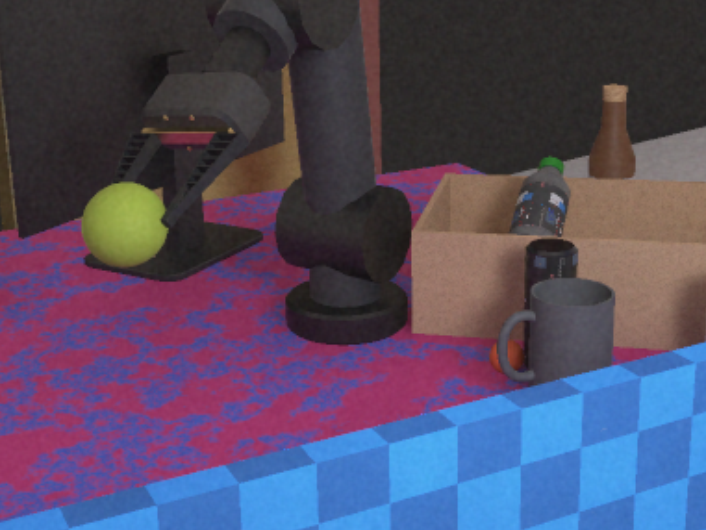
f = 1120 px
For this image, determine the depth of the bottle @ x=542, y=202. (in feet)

~4.3 feet.

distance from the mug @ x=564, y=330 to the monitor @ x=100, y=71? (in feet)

~2.2 feet.

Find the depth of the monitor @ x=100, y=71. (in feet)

~4.5 feet.

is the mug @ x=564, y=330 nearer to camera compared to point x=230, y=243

Yes.

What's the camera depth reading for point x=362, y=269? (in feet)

~4.0 feet.

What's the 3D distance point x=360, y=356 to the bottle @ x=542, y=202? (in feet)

~0.9 feet.

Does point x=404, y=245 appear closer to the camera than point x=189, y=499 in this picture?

No.

